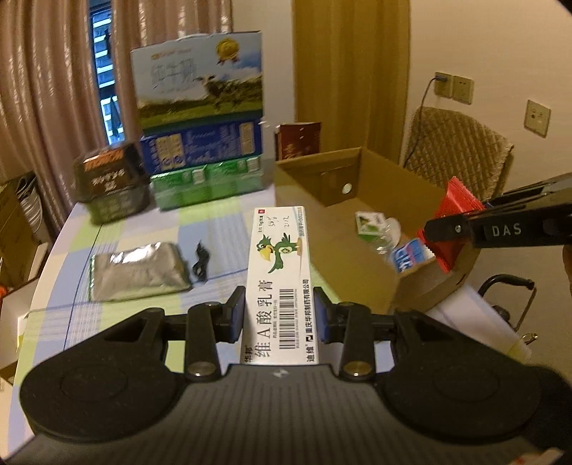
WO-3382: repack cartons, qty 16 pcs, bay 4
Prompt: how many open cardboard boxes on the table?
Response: Just one

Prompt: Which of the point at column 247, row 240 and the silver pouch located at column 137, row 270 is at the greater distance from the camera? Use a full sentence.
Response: Between the silver pouch located at column 137, row 270 and the point at column 247, row 240, the one that lies farther from the camera is the point at column 247, row 240.

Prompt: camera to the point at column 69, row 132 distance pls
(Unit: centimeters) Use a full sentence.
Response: The photo places the point at column 69, row 132 at a depth of 107 centimeters.

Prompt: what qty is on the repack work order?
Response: The work order lists 16 pcs.

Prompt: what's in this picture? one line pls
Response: A black gripper holds a white carton with a barcode over a table with an open cardboard box, several packages and a silvery pouch.

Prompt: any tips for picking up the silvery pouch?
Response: Grip it gently near the middle, since it looks soft and could crumple or slip.

